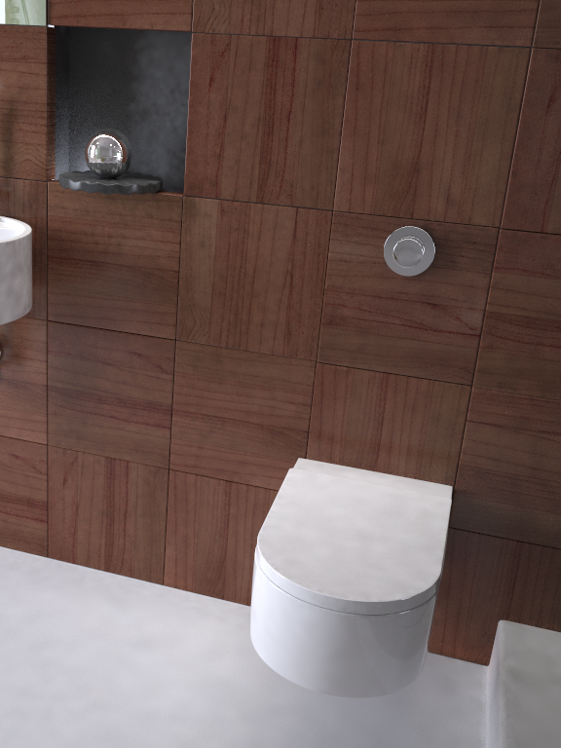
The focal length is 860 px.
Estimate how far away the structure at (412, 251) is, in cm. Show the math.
Endpoints: (383, 251), (435, 251)
Physical size: about 10.0 cm
Apparent size = 435 - 383 = 52 px
Distance from the camera = focal length * physical size / apparent size = 860 * 10.0 / 52 = 165.4 cm
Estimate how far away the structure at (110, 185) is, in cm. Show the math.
Endpoints: (59, 180), (161, 185)
Physical size: about 22.0 cm
Apparent size = sqrt((161 - 59)^2 + (185 - 180)^2) = 102 px
Distance from the camera = focal length * physical size / apparent size = 860 * 22.0 / 102 = 185.5 cm
